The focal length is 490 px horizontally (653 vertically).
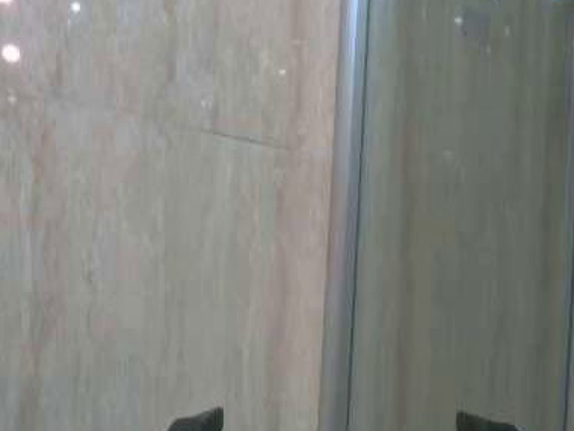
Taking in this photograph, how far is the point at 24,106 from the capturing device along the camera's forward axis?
573mm

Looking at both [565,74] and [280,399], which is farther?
[280,399]

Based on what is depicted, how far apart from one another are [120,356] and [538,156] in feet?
1.673

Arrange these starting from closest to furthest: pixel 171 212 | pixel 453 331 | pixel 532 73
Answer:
pixel 532 73 < pixel 453 331 < pixel 171 212

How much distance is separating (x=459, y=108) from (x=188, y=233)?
36.3cm

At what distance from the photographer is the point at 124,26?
2.050ft

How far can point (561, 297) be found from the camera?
0.449 meters

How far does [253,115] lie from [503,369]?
1.348 feet

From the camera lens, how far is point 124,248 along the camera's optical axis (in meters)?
0.616

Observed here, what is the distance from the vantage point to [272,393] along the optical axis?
702 mm

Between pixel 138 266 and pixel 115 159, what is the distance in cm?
10.2

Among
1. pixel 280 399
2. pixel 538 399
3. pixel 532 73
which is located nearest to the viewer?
pixel 538 399

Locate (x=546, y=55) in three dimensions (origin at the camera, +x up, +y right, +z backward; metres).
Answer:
(0.123, 0.266, -0.492)

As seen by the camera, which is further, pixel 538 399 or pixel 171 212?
pixel 171 212

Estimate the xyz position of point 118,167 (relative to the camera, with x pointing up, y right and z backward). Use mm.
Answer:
(44, -204, -616)

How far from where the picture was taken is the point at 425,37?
0.651 metres

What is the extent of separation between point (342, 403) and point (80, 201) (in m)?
0.407

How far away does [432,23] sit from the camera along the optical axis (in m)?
0.642

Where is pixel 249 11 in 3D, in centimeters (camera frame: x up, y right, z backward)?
(21.3, -4.9, -70.3)

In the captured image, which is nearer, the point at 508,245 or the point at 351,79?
the point at 508,245

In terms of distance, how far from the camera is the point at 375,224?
0.706 meters

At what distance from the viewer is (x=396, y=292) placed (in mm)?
649

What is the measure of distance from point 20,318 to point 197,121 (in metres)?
0.275
